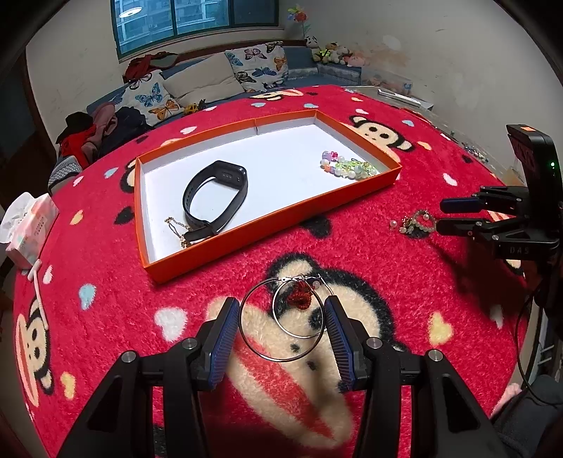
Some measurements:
Tell me the distance between the camera and the spot at [273, 337].
It's roughly 0.146 m from the lens.
At what distance from the camera does the orange tray at [267, 220] appear?
It's about 0.176 m away.
quick q: the spot at [120, 117] farther from cam than the black wristband at [216, 197]? Write 1 for yes and 0 for no.
1
Is the red knot charm at [299, 299] more remote from the camera than the spot at [215, 341]? Write 1 for yes and 0 for no.
1
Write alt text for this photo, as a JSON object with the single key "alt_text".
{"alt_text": "A black robot gripper holds a thin wire loop above a red patterned blanket, with jewellery and a black wristband nearby and a sofa with butterfly cushions behind."}
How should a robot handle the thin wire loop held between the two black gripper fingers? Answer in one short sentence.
Hold it with a light, steady grip so the thin wire doesn't bend.
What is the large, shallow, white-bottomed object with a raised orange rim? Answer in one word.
Tray
